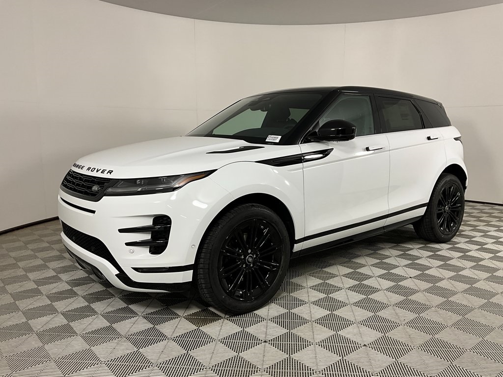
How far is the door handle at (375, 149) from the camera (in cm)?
350.4
